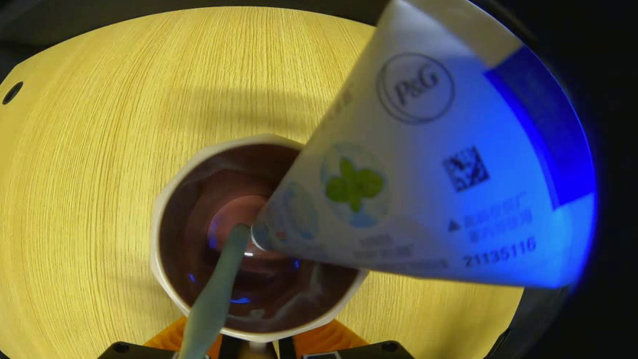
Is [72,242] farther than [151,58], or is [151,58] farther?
[151,58]

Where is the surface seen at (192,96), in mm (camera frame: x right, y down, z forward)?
(-133, -111, 215)

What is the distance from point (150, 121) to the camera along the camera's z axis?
19.2 cm

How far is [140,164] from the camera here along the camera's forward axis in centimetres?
17.9

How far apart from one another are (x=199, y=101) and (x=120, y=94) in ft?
0.353

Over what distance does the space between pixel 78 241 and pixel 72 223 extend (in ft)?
0.078

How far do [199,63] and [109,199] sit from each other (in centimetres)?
21.2

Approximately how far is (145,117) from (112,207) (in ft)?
0.386

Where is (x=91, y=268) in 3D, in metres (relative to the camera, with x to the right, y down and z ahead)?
(-0.229, 0.102, 0.132)

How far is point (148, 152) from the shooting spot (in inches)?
7.29

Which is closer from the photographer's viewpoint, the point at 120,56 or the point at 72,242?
the point at 72,242

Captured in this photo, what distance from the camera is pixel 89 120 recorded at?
16.0 cm

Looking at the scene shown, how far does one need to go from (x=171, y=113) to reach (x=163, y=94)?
3.6 centimetres

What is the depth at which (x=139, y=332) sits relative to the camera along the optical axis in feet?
0.442

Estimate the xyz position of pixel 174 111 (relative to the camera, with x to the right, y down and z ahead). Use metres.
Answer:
(-0.149, -0.090, 0.204)

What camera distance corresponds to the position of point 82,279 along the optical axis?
122mm

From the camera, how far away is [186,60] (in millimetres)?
219

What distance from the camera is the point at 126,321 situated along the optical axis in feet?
0.435

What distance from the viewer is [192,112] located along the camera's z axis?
211 millimetres

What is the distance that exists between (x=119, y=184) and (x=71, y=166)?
0.080 m

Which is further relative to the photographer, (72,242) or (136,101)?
(136,101)
